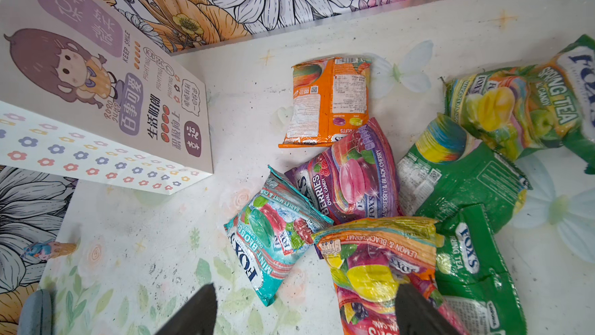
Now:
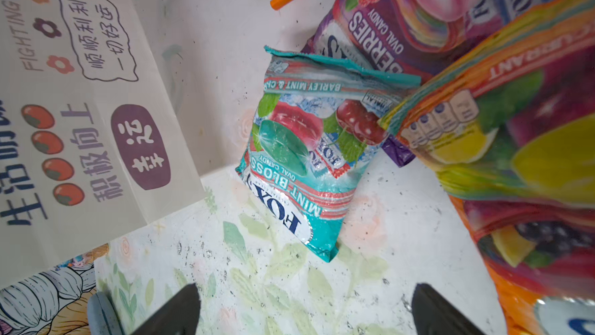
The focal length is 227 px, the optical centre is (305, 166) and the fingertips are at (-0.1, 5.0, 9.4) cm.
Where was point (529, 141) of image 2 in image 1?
[351, 268]
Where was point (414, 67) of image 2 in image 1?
[333, 213]
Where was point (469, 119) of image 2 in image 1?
[338, 251]
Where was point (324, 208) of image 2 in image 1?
[273, 270]
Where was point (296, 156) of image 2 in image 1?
[267, 235]
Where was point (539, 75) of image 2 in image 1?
[356, 246]
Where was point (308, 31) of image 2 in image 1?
[294, 163]
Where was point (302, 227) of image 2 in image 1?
[257, 278]
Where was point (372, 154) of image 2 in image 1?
[307, 248]
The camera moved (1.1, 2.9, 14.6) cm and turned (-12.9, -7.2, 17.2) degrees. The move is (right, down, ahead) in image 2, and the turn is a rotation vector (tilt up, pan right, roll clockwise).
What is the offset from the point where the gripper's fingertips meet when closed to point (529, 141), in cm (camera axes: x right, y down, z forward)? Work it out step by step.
Same point in image 1: (351, 268)
Lens distortion: small
With the camera's turn undone = (351, 268) rotated by (12.9, 7.2, -17.2) degrees = (398, 193)
Disparity in x = 398 - 529 = -131 px
Pixels from centre = 398 - 305 = 93 px
Depth = (focal length * move right - pixels from centre * move ahead) / disparity = (227 * 1.1 - 93 * 14.6) / (-131) = (249.7 - 1357.8) / (-131) = -1108.1 / (-131) = 8.5 cm
Right of the camera = (x - centre x) * depth / focal length = (529 - 305) * 8.5 / 227 = 8.4 cm
Down from the camera = (y - centre y) * depth / focal length = (141 - 166) * 8.5 / 227 = -0.9 cm
Offset = (right, down, depth) - fingertips = (8.4, -0.9, 8.5) - (-0.1, 5.0, 9.4) = (8.5, -5.9, -0.9) cm
Between the fingers? no
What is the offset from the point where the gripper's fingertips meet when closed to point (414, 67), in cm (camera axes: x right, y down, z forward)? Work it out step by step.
Same point in image 1: (333, 213)
Lens distortion: small, but non-square pixels can throw off triangulation
Depth by eye: about 13.2 cm
Right of the camera: about 6.3 cm
Down from the camera: about -5.4 cm
Offset = (right, down, depth) - fingertips = (6.3, -5.4, 13.2) - (-0.1, 5.0, 9.4) = (6.4, -10.4, 3.8) cm
Between the fingers? no
